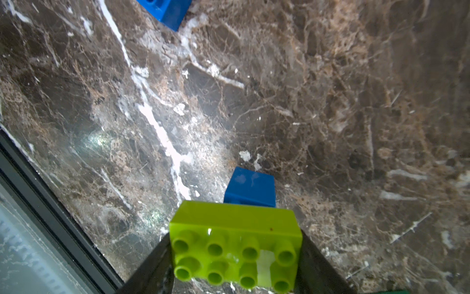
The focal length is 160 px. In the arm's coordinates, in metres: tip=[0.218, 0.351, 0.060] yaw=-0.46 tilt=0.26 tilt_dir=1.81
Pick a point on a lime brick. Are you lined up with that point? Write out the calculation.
Lime brick: at (237, 243)
Where the gripper would land: (235, 240)
Gap right in the image: about 0.004 m
Gap up in the image: about 0.012 m
Image right, in the arm's axes = (cos(yaw), sin(yaw)) = (cos(-0.46), sin(-0.46)) = (0.896, -0.444)
Image up, in the arm's axes = (-sin(yaw), cos(yaw)) = (0.444, 0.896)
Move = gap right * image right + gap up * image up = 0.004 * (0.896, -0.444) + 0.012 * (0.444, 0.896) = (0.009, 0.009) m
New position = tip + move = (0.218, 0.351) + (0.009, 0.009) = (0.227, 0.360) m
Distance to move = sqrt(0.009^2 + 0.009^2) = 0.013 m
Lined up (within 0.02 m)? 0.013 < 0.02, so yes
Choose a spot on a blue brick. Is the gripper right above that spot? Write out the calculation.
Blue brick: at (250, 189)
Where the gripper would land: (235, 240)
Gap right in the image: about 0.007 m
Gap up in the image: about 0.020 m
Image right, in the arm's axes = (cos(yaw), sin(yaw)) = (cos(-0.46), sin(-0.46)) = (0.896, -0.444)
Image up, in the arm's axes = (-sin(yaw), cos(yaw)) = (0.444, 0.896)
Move = gap right * image right + gap up * image up = 0.007 * (0.896, -0.444) + 0.020 * (0.444, 0.896) = (0.015, 0.015) m
New position = tip + move = (0.218, 0.351) + (0.015, 0.015) = (0.233, 0.366) m
Distance to move = sqrt(0.015^2 + 0.015^2) = 0.021 m
Lined up (within 0.02 m)? 0.021 >= 0.02, so no
